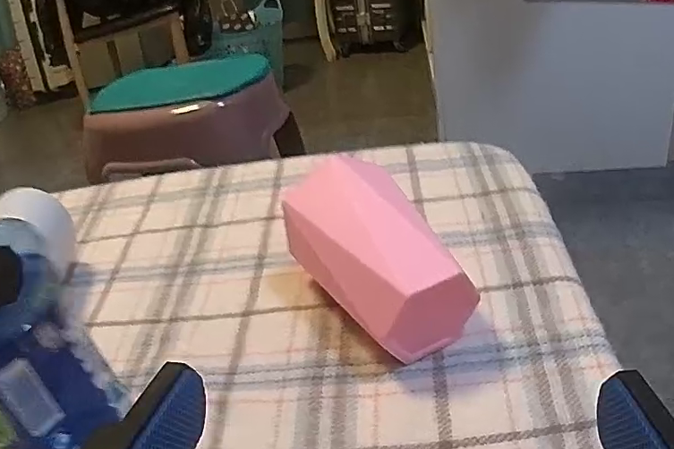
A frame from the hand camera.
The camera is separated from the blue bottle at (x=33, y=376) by 16.5cm.
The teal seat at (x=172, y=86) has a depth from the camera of 80.3cm.
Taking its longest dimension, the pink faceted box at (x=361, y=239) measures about 10.8cm.
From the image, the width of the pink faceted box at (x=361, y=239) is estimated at 5.6cm.
